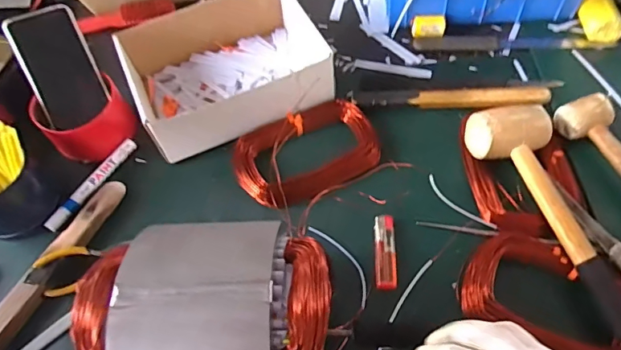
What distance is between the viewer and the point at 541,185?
0.494 m

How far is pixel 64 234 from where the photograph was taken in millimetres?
537

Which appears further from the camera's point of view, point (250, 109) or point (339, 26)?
point (339, 26)

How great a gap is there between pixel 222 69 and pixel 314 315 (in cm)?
46.6

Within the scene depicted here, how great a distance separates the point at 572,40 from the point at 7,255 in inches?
32.68

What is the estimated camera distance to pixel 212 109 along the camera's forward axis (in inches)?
21.81

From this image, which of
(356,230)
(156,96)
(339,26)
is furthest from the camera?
(339,26)

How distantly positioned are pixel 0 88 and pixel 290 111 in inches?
14.76

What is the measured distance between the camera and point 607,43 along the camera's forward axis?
2.103 ft

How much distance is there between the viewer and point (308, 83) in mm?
595

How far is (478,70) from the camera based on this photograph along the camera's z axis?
0.649 meters

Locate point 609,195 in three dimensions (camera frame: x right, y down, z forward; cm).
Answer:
(39.0, 2.6, 56.6)

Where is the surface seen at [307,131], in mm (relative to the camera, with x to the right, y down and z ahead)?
(-3, -57, 610)

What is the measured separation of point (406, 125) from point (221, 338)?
1.348ft

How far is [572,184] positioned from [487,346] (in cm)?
35.5

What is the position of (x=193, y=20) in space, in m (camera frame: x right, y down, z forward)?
(-0.157, -0.208, 0.643)

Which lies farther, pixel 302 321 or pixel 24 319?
pixel 24 319

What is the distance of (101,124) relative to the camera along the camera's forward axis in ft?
1.891

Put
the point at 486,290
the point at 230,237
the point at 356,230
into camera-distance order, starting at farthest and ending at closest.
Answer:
1. the point at 356,230
2. the point at 486,290
3. the point at 230,237

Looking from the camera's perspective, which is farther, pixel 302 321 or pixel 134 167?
pixel 134 167

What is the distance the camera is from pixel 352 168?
55.8 cm

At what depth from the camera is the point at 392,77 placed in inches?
25.95
